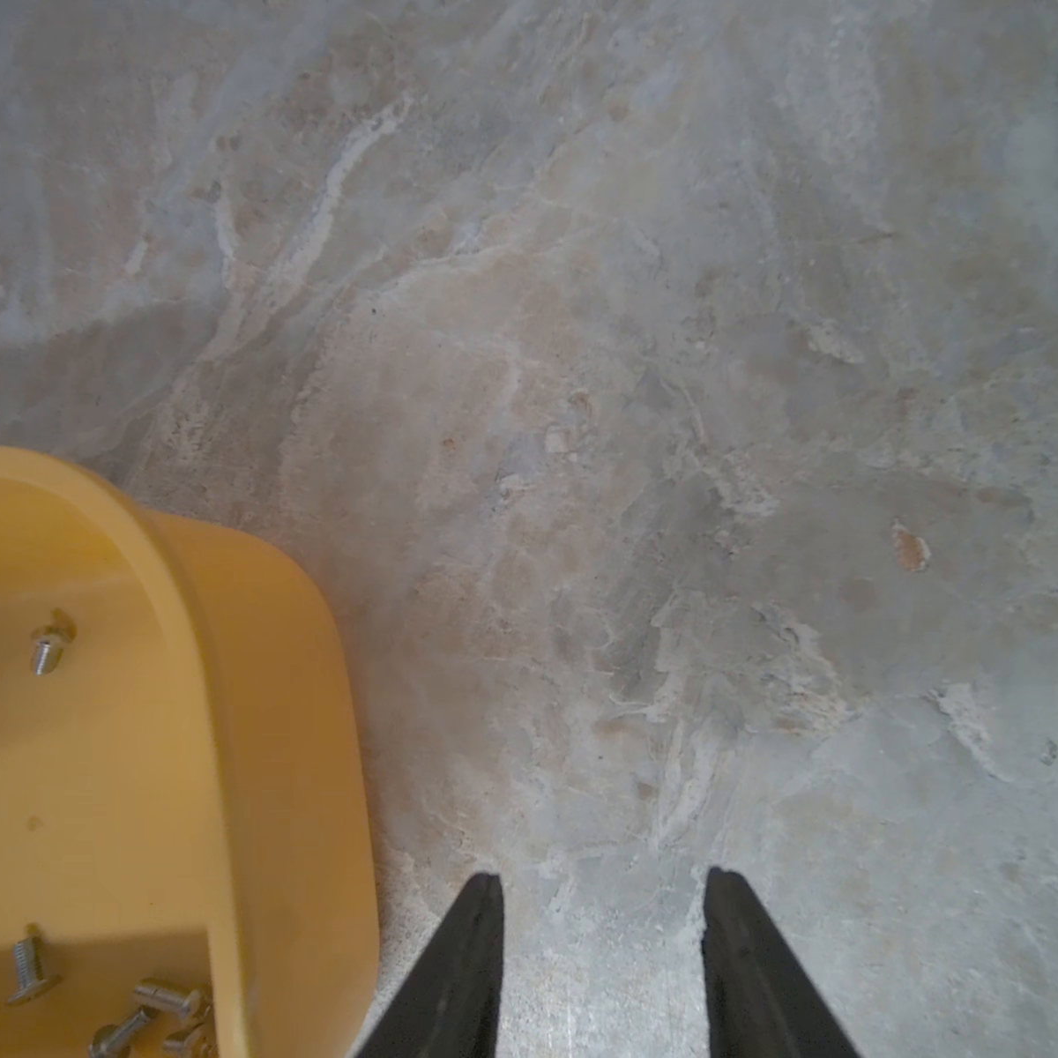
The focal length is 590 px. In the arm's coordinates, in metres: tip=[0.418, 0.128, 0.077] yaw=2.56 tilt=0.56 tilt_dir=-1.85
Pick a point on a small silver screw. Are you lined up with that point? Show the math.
Small silver screw: pixel (26, 953)
Where the gripper would land: (650, 784)
Error right in the picture ~ -0.190 m
Error up in the picture ~ -0.055 m
Picture right, in the arm's axes = (cos(yaw), sin(yaw)) = (cos(2.56), sin(2.56)) = (-0.836, 0.549)
Picture up, in the arm's axes = (-sin(yaw), cos(yaw)) = (-0.549, -0.836)
Move = error right * picture right + error up * picture up = -0.190 * (-0.836, 0.549) + (-0.055) * (-0.549, -0.836) = (0.189, -0.058) m
New position = tip + move = (0.418, 0.128) + (0.189, -0.058) = (0.607, 0.070) m
Length of the move = sqrt(0.189**2 + (-0.058)**2) = 0.198 m
Lined up (within 0.02 m)? 0.198 >= 0.02, so no
